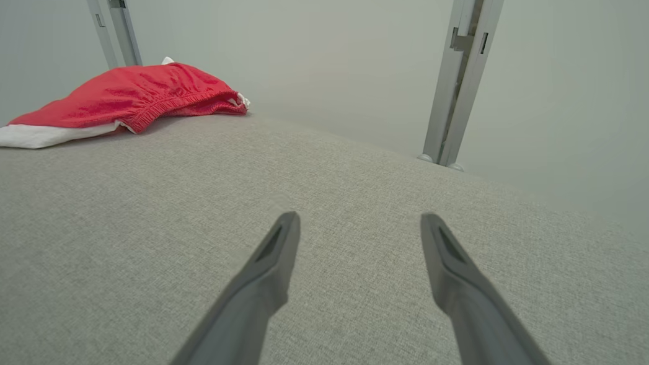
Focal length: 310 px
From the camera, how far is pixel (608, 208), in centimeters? The camera is 53.6 cm from pixel (608, 208).
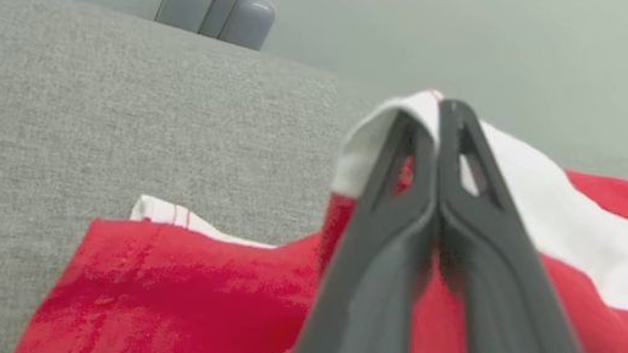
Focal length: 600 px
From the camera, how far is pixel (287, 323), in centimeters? The camera is 19.6 cm from pixel (287, 323).
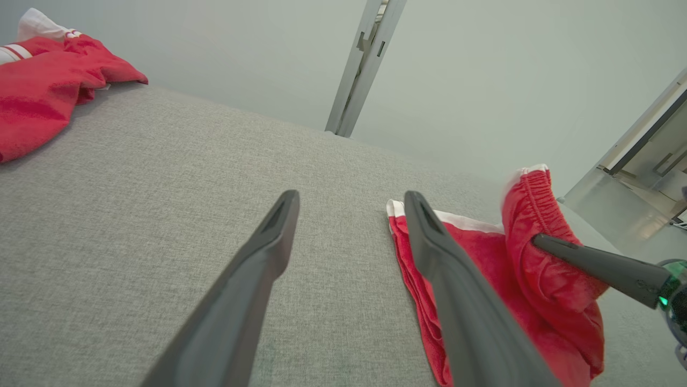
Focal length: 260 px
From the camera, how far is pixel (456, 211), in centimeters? The camera is 34.4 cm from pixel (456, 211).
